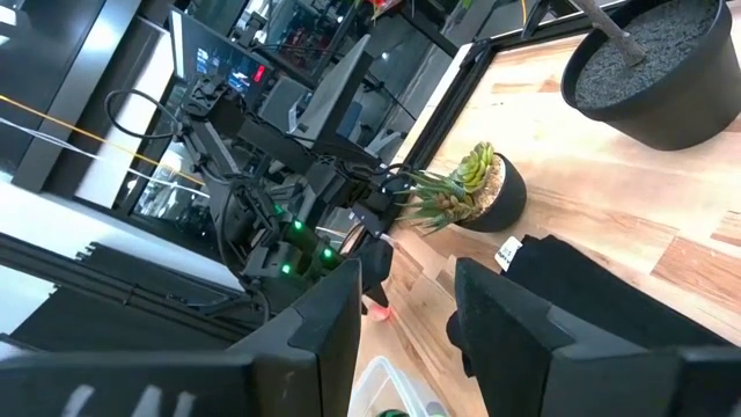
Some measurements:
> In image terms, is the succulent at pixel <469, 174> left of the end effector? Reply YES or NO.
NO
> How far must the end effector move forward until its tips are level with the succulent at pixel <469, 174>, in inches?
13.7
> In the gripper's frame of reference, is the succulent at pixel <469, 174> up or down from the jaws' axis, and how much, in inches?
down: 2.6
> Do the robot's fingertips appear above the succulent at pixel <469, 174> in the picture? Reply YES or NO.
NO
